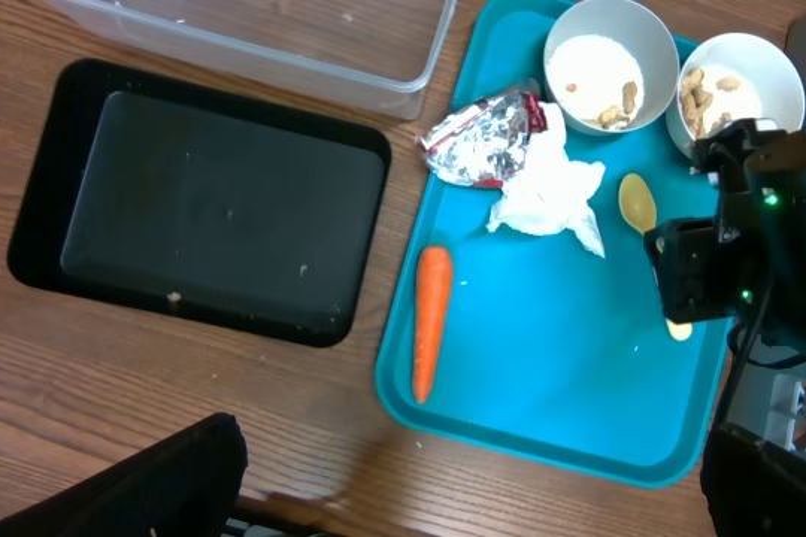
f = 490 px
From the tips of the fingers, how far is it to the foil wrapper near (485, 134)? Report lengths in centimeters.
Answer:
34.9 cm.
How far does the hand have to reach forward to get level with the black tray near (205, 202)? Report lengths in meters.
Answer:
0.331 m.
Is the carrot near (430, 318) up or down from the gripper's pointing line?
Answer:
Down.
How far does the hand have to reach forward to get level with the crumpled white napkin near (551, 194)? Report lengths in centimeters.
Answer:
33.7 cm.
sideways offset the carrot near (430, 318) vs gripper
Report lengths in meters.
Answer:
Left 0.037 m.
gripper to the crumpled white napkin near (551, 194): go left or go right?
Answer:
Right.
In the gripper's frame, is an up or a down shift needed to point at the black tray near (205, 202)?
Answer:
Down.
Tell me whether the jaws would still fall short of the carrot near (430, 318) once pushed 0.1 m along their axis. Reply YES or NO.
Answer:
YES.
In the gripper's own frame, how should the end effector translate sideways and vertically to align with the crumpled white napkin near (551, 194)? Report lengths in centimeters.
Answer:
Right 6.7 cm, down 5.5 cm.
